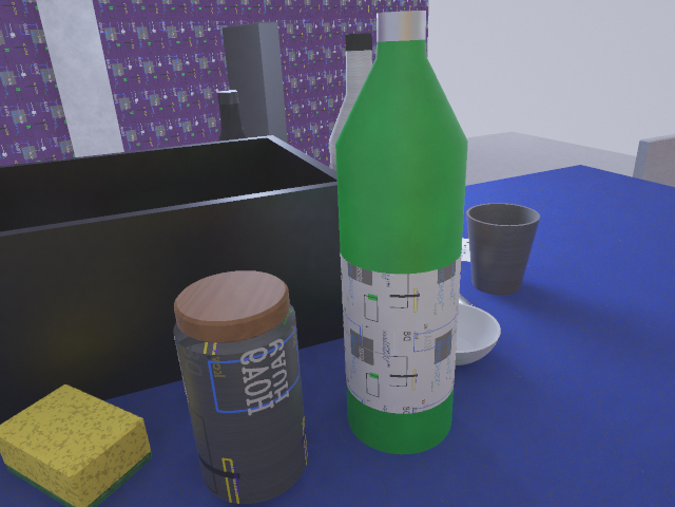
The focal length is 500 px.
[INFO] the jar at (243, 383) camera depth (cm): 30.8
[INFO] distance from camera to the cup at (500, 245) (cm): 58.2
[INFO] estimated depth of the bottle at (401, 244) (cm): 32.0
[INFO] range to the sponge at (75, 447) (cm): 35.6
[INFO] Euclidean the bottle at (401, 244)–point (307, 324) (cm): 22.7
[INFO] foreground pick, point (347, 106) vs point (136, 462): point (136, 462)
